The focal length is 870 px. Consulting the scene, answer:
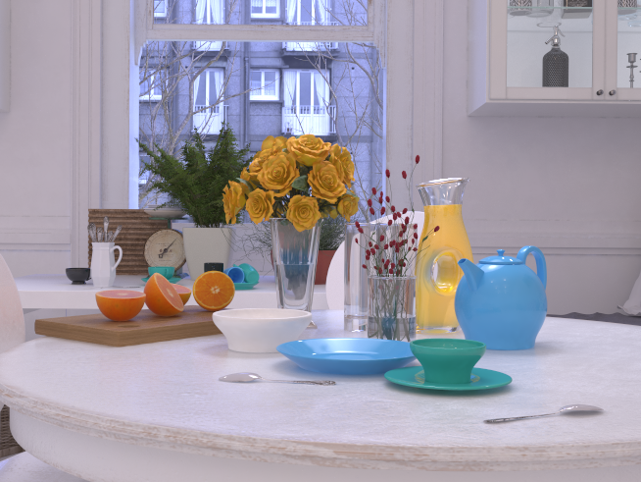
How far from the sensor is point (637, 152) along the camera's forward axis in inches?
135

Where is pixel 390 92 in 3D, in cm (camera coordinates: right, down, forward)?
(28, -59, 345)

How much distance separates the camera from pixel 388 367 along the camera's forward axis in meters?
1.07

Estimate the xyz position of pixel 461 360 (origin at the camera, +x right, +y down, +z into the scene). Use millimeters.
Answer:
(157, 133, 970)

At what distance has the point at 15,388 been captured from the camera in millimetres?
969

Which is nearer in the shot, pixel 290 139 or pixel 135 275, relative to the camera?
pixel 290 139

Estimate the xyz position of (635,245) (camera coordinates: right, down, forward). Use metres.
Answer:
(1.23, 0.02, 3.40)

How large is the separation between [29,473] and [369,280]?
1.95ft

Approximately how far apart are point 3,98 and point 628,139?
2.44 metres

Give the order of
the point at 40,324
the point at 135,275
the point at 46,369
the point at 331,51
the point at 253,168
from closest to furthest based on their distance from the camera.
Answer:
the point at 46,369, the point at 40,324, the point at 253,168, the point at 135,275, the point at 331,51

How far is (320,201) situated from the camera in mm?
1621

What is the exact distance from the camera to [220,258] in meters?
2.84

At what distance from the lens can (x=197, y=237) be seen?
111 inches

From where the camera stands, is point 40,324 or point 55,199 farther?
point 55,199

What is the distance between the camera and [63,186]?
3415mm

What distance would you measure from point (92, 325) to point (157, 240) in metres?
1.64

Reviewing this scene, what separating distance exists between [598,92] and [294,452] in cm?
255

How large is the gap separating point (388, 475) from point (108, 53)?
2982 mm

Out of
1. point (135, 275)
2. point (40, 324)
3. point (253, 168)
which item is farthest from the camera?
point (135, 275)

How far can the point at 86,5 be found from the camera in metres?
3.39

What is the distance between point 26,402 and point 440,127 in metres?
2.66

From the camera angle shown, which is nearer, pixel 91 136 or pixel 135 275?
pixel 135 275

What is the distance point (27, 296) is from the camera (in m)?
2.41
